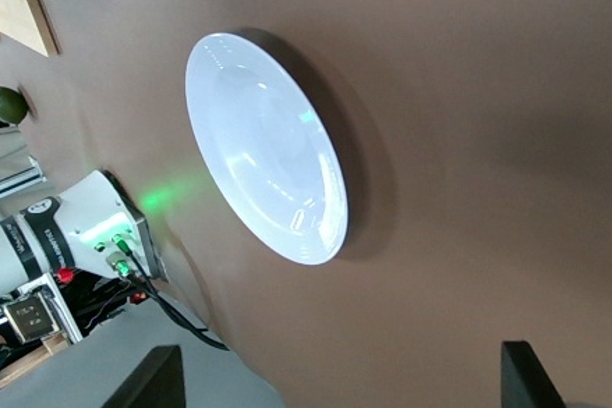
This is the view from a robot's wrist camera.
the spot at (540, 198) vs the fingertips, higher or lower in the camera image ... higher
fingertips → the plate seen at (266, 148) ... 0.364 meters
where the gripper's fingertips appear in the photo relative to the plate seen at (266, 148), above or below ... below
